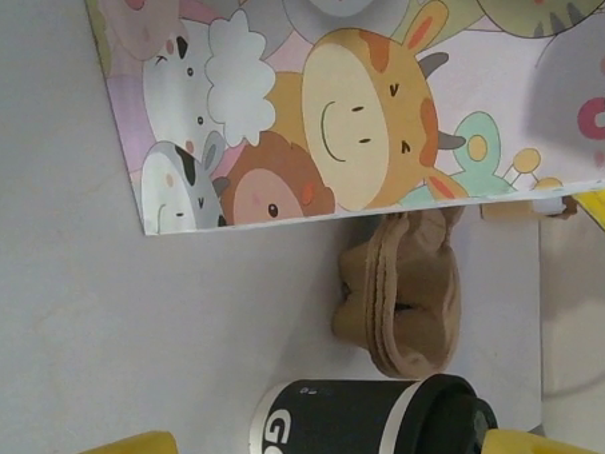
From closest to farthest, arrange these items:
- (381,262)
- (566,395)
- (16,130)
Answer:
(16,130)
(381,262)
(566,395)

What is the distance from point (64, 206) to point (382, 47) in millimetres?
148

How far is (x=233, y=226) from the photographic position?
0.720 feet

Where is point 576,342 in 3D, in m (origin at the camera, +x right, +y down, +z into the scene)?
(0.398, 0.167, 0.736)

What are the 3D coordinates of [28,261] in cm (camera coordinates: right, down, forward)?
(-11.0, 1.4, 21.3)

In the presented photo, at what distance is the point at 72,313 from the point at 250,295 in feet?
0.345

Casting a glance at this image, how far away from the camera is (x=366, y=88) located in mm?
171

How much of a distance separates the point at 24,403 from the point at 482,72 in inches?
8.07

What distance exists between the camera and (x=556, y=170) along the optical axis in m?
0.140

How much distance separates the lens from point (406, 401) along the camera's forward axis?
0.237 meters

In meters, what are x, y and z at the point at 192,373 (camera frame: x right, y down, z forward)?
(-0.056, 0.076, 0.269)

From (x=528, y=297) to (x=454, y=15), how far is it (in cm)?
63.1

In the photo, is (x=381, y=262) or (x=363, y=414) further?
(x=381, y=262)

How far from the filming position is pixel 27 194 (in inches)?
8.49

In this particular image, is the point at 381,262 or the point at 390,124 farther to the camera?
the point at 381,262

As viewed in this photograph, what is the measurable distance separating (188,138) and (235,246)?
0.087m

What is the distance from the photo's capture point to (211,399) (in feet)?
0.907

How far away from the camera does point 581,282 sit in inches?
29.32

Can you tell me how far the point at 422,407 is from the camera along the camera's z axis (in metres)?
0.232

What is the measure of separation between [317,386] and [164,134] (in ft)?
0.513

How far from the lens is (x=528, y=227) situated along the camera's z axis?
28.29 inches

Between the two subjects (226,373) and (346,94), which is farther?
(226,373)

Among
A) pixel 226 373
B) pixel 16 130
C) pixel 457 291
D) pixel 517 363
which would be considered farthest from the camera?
pixel 517 363
